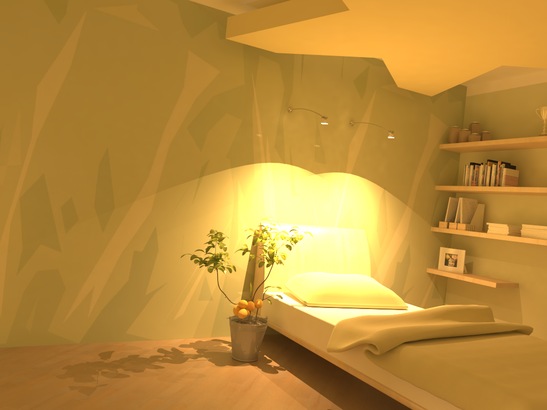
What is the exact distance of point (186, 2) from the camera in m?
3.32

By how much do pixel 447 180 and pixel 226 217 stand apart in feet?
7.73

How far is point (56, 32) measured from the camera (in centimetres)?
294

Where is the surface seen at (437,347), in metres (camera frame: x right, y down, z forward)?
(0.79, 0.69, 2.28)

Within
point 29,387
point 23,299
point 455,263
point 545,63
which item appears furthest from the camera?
point 455,263

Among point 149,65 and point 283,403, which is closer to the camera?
point 283,403

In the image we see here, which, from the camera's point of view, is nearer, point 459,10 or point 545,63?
point 459,10

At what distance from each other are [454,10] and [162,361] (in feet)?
8.59

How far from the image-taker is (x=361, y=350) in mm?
2474

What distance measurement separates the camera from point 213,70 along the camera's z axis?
135 inches

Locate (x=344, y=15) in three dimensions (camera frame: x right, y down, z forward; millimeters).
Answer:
(408, -1087, 2713)

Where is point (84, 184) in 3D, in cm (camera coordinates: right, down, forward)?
(-122, -13, 306)

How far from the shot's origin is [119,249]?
318 cm

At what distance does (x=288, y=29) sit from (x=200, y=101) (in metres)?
0.82

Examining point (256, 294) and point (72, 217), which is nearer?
point (72, 217)

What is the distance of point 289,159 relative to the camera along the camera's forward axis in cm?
378

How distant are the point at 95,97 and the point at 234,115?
98 centimetres

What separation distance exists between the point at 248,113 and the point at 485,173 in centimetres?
219

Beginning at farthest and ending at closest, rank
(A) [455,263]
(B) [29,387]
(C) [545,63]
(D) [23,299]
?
(A) [455,263]
(C) [545,63]
(D) [23,299]
(B) [29,387]

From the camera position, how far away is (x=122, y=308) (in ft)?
10.5

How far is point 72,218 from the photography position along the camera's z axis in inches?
119

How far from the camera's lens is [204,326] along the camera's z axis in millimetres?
3501

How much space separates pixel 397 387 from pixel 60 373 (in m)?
1.77
